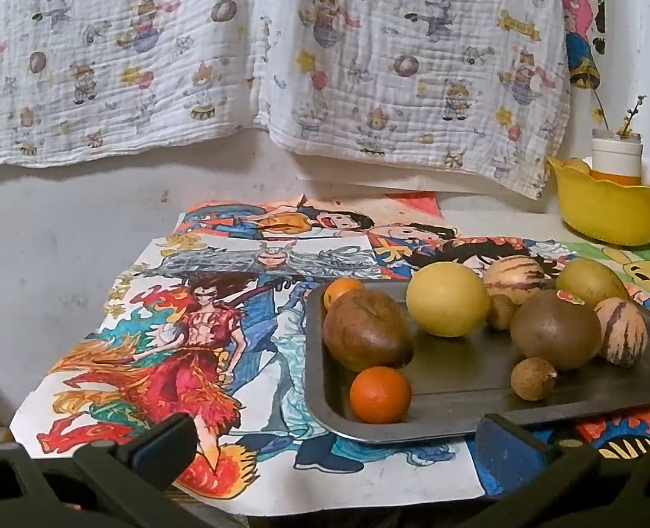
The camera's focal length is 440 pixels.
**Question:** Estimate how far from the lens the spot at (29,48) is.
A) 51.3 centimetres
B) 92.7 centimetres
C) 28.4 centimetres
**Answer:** A

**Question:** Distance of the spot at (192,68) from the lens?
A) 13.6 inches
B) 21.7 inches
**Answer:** B

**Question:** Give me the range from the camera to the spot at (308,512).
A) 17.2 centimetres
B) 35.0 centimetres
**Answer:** A

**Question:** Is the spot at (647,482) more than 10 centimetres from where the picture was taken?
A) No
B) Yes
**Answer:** A

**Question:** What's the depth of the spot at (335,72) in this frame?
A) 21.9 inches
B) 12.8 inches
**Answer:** A

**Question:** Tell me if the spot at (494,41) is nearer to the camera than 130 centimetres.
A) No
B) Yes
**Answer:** B

